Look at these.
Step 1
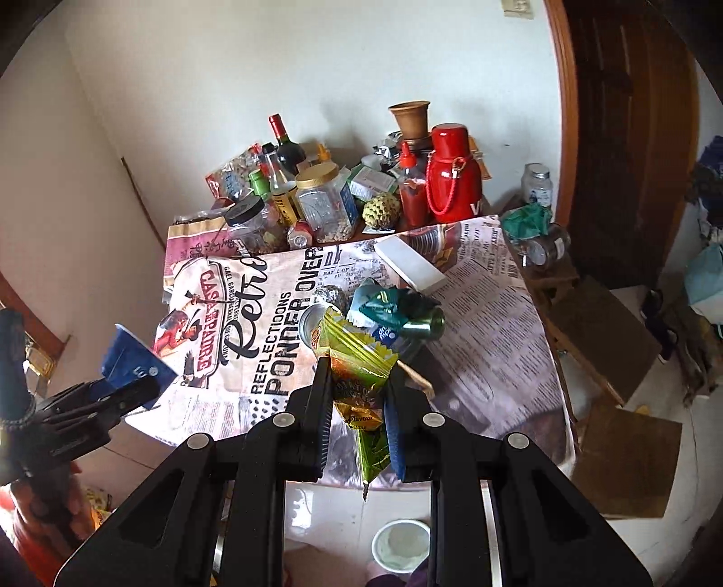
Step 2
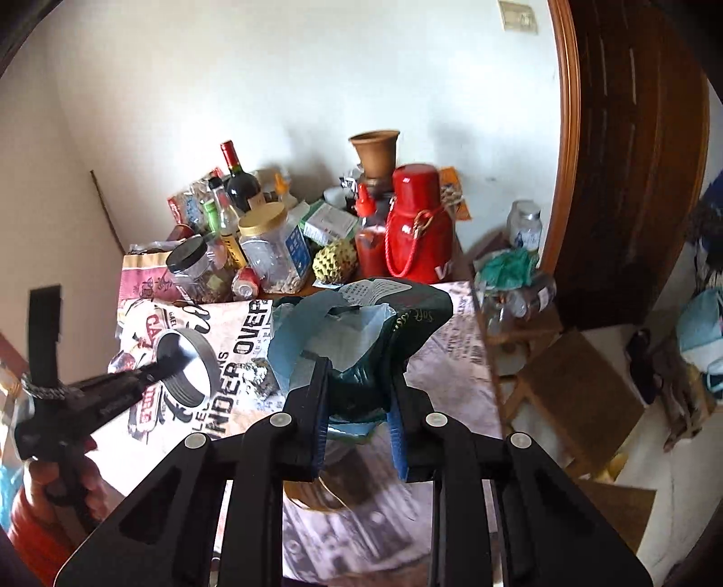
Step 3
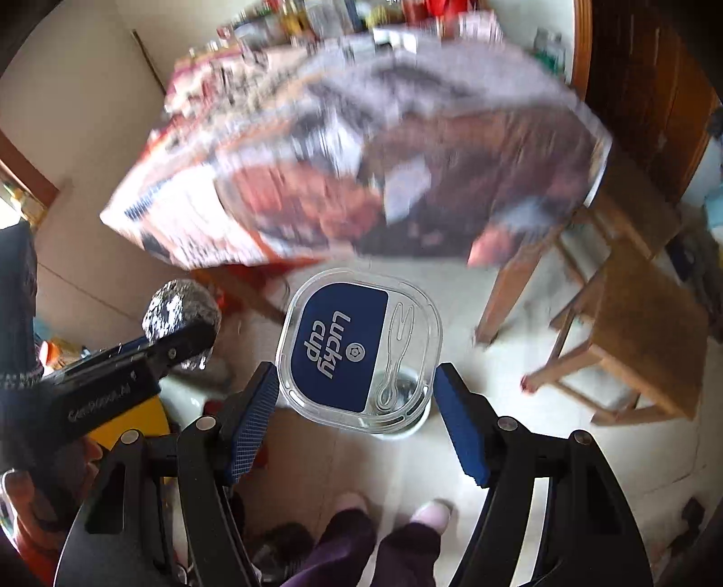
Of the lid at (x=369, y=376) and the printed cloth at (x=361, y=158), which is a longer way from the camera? the printed cloth
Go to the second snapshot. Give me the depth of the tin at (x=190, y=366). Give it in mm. 212 mm
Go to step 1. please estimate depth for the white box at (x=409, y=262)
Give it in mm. 455 mm
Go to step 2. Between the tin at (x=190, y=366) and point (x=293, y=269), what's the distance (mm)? 310 mm
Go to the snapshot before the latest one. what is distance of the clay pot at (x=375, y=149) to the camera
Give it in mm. 390 mm
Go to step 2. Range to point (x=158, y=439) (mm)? 335 mm
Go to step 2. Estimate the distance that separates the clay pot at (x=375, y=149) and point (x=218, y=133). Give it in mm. 483 mm
